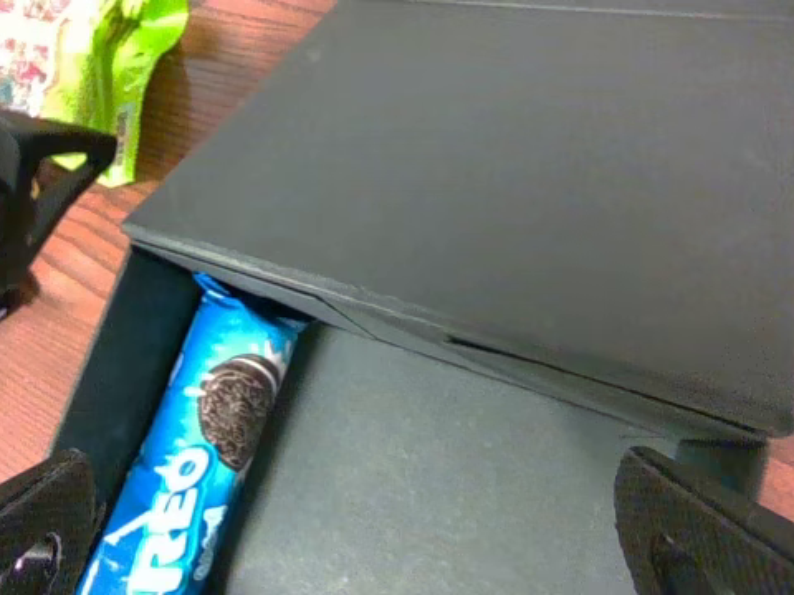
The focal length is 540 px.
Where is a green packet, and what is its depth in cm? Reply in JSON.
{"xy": [73, 50], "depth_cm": 30.1}
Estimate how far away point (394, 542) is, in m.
0.212
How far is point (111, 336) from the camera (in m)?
0.194
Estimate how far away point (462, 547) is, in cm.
20.3
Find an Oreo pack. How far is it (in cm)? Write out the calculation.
Position in the image: (154, 554)
Edges: (148, 436), (245, 473)
Span in pixels = sqrt((245 - 148)**2 + (473 - 436)**2) = 104 px
True span ~ 4.1 cm
Depth = focal length * true span / span in pixels = 540 * 4.1 / 104 = 21.3 cm
